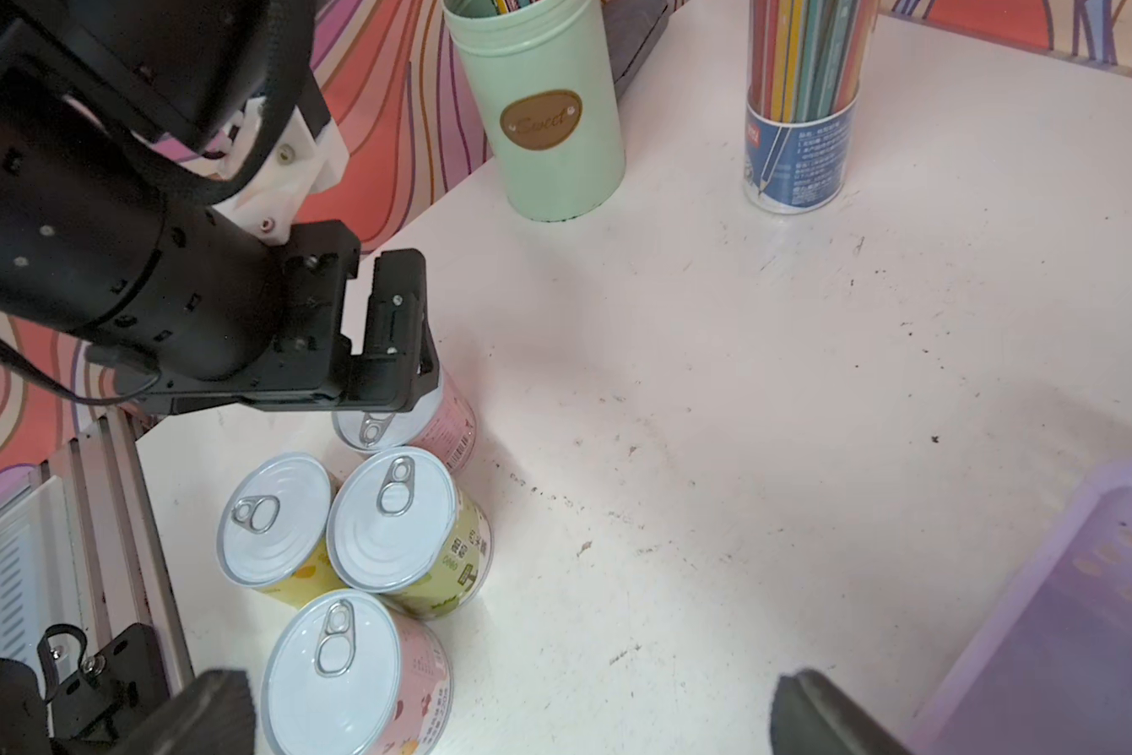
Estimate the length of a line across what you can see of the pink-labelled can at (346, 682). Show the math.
True size ≈ 9.1 cm
Edge pixels: (263, 679), (450, 687)
Size in pixels = sqrt((450 - 263)^2 + (687 - 679)^2) = 187 px
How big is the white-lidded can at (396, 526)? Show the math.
True size ≈ 9.1 cm
Edge pixels: (352, 473), (460, 604)
Size in pixels = sqrt((460 - 352)^2 + (604 - 473)^2) = 170 px
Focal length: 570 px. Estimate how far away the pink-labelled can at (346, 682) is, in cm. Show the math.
Distance from the camera = focal length * true size / size in pixels = 570 * 9.1 / 187 = 27.7 cm
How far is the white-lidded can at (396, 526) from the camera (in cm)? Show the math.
Distance from the camera = focal length * true size / size in pixels = 570 * 9.1 / 170 = 30.5 cm
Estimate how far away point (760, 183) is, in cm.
40.2
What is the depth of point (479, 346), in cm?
42.8
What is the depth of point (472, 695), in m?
0.304
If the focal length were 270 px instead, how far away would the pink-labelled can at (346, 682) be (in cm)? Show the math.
Distance from the camera = focal length * true size / size in pixels = 270 * 9.1 / 187 = 13.1 cm
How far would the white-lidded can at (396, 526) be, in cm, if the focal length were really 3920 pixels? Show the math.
Distance from the camera = focal length * true size / size in pixels = 3920 * 9.1 / 170 = 209.8 cm
